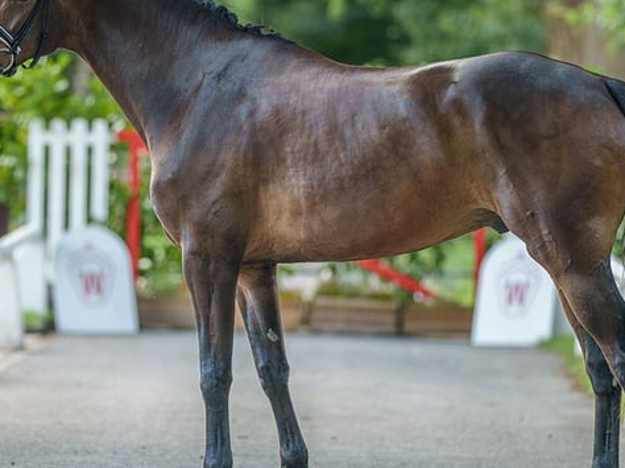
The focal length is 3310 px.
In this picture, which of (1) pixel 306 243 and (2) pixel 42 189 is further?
(2) pixel 42 189

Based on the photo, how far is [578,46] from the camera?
55.3m

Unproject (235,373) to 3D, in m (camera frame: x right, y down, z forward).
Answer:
(-0.55, 1.00, 23.61)

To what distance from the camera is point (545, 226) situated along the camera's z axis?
1263cm

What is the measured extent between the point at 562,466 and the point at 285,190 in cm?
338

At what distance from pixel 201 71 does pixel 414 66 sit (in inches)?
35.6

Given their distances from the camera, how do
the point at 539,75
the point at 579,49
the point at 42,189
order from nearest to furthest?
1. the point at 539,75
2. the point at 42,189
3. the point at 579,49

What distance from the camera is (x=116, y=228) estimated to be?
31.0 m

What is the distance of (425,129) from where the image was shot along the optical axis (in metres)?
13.0

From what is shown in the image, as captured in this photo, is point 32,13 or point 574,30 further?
point 574,30

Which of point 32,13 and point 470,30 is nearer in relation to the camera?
point 32,13

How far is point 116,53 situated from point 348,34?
6207 centimetres

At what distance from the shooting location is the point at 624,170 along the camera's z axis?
1276 centimetres

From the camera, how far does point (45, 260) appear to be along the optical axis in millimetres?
30728

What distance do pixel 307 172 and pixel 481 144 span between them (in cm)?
79

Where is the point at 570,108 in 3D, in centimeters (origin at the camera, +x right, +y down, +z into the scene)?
(99, -48, 1276)

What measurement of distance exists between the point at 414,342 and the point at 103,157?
3419 mm

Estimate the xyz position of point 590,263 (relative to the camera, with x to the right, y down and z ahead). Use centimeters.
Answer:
(105, 11, 1258)

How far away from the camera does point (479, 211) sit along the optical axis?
1322 centimetres

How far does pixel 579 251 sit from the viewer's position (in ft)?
41.3

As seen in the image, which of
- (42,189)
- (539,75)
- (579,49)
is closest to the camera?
(539,75)

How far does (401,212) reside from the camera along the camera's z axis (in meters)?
13.1

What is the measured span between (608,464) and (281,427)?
4.75 feet
